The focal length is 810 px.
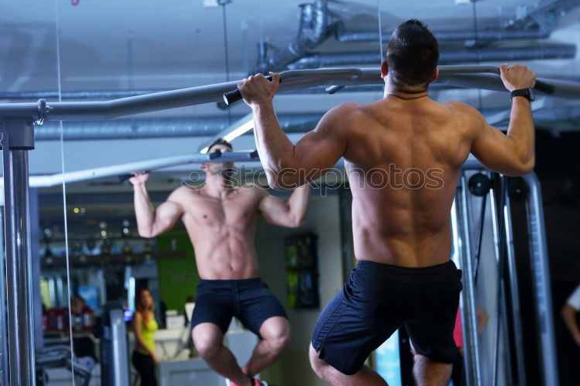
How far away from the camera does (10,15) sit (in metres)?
3.90

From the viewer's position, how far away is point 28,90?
379 cm

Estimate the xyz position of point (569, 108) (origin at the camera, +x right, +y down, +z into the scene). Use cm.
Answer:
(161, -49, 463)

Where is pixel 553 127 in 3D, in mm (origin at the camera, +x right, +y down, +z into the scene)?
(1517, -377, 4623)

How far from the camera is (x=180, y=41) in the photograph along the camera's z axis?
394 cm

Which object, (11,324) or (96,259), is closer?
(11,324)

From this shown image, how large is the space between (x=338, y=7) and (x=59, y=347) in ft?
7.12

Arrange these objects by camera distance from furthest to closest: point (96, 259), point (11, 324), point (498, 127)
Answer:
point (498, 127)
point (96, 259)
point (11, 324)

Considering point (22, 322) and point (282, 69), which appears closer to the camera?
point (22, 322)

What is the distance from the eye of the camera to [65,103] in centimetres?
273

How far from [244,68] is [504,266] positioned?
1.82m

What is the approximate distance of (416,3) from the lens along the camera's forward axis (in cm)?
435

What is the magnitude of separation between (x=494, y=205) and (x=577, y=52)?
3.56 ft

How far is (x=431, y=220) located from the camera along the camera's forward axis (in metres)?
2.42

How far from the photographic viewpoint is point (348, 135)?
2351 millimetres

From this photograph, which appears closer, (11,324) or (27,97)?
(11,324)

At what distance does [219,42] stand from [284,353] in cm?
154

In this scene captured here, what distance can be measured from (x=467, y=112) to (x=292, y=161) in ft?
2.04

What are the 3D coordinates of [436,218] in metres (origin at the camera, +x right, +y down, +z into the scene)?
(0.44, 0.08, 2.43)

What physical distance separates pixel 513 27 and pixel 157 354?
2542mm

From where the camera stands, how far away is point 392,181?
238 cm

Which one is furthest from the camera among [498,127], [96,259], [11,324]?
[498,127]

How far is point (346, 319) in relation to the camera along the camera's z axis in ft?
7.97
